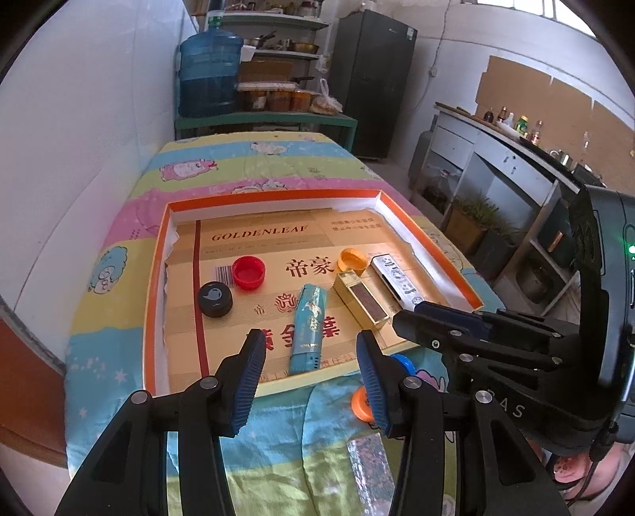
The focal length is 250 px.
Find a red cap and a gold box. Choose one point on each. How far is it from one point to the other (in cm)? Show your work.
Red cap: pixel (248, 269), depth ≈ 22.4 cm
Gold box: pixel (351, 289), depth ≈ 21.4 cm
Difference in the image plane ≈ 9.6 cm
Depth difference = 22.4 − 21.4 = 1.0 cm
Distance = √(difference in the image plane² + depth difference²) = √(9.6² + 1.0²) = 9.7 cm
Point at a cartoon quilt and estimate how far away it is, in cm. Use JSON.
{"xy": [287, 463], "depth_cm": 12.4}
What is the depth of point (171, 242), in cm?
24.3
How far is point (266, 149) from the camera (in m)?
0.518
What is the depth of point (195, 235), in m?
0.259
